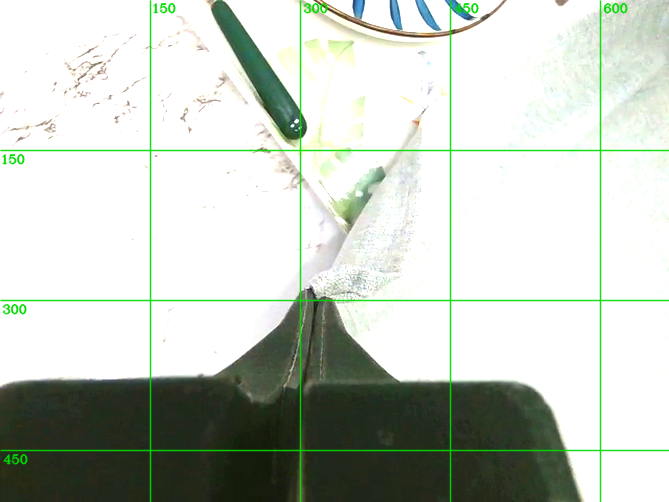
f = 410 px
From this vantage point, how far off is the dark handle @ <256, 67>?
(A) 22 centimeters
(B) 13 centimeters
(A) 22 centimeters

